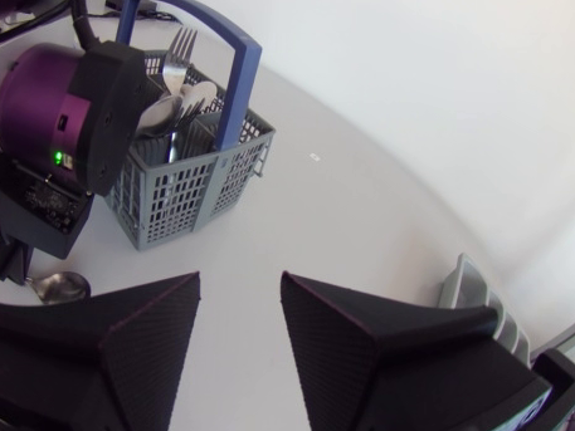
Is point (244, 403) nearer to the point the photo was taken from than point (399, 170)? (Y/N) Y.
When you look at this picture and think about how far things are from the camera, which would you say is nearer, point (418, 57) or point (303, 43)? Point (418, 57).
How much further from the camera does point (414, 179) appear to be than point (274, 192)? Something like 0.278 meters.
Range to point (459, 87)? Its depth is about 0.545 meters.
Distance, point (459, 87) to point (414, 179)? I'd say 0.266 meters.
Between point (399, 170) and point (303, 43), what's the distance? approx 0.426 meters
